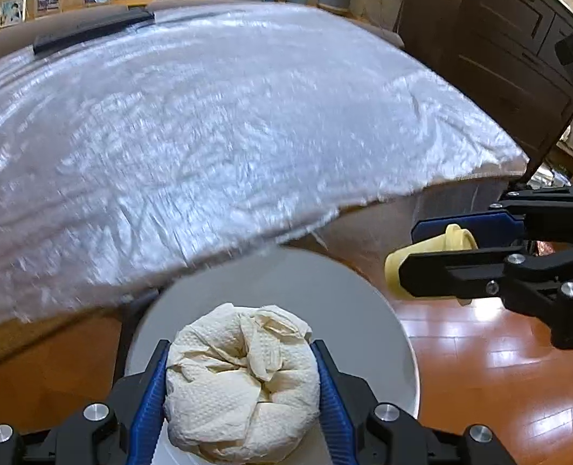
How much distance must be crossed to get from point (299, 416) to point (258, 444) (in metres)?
0.015

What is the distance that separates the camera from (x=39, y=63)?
25.8 cm

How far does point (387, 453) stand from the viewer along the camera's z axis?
62mm

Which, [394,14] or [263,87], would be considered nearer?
[263,87]

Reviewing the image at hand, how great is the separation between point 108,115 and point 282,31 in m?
0.260

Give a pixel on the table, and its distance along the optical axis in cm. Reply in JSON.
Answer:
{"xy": [162, 151], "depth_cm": 18.5}

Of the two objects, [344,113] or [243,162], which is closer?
[243,162]

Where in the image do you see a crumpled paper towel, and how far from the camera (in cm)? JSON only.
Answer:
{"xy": [243, 394], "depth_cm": 9.0}

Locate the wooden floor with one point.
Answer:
[512, 405]

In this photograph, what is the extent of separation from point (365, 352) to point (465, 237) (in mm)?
245

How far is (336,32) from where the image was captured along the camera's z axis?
0.398 meters

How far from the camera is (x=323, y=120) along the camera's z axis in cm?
23.4

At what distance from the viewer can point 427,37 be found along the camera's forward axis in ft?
3.266

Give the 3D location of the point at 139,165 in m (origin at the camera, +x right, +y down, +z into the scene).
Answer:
(-0.083, -0.041, 0.175)

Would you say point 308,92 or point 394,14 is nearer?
point 308,92

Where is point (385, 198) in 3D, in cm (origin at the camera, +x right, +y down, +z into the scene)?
(6.0, -2.2, 19.5)

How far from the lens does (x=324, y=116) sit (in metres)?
0.237

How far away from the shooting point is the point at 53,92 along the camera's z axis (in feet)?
0.716

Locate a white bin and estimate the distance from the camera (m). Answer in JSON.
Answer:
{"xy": [394, 351], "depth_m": 0.314}

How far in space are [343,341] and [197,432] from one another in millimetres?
303

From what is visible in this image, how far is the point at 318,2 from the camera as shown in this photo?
1.122 meters
